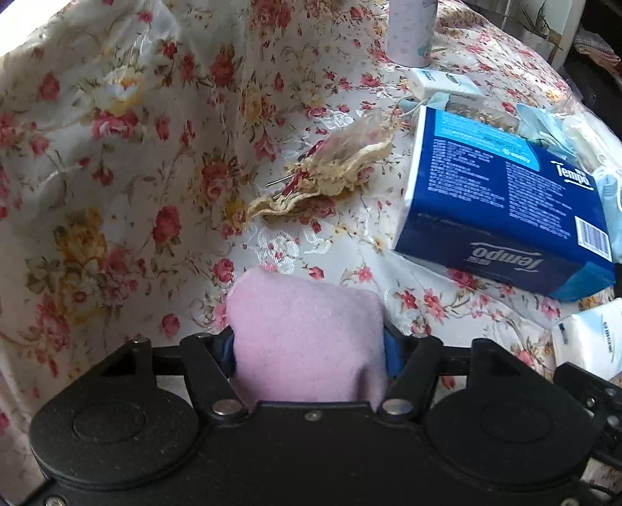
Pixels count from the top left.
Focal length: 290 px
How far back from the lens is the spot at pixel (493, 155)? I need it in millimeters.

142 millimeters.

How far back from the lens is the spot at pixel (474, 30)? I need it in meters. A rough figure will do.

0.41 meters.

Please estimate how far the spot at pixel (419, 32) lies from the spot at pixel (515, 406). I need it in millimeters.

378 millimeters.

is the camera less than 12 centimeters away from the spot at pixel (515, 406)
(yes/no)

Yes.

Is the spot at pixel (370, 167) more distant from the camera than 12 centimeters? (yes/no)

Yes.

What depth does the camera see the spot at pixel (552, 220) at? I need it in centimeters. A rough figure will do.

12 centimeters.

